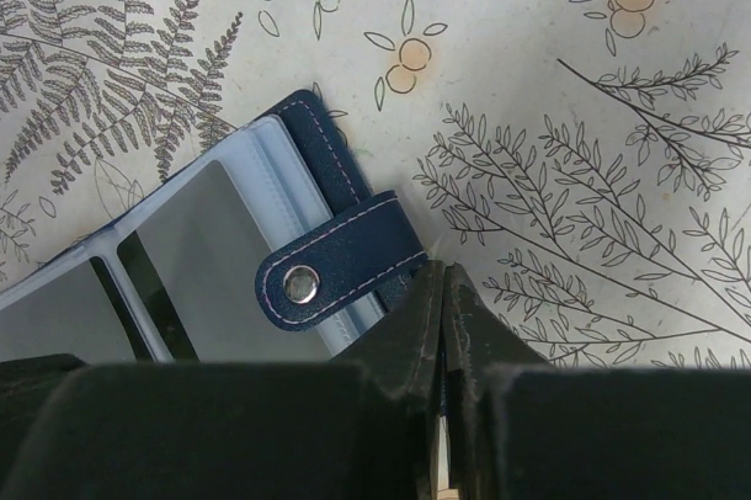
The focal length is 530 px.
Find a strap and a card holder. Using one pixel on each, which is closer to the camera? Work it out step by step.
Strap: pixel (363, 248), depth ~ 13.7 cm
Card holder: pixel (164, 291), depth ~ 16.4 cm
Depths: 13.7 < 16.4
Answer: strap
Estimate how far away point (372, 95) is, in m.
0.156
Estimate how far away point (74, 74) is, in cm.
18.0
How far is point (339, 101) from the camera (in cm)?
15.8
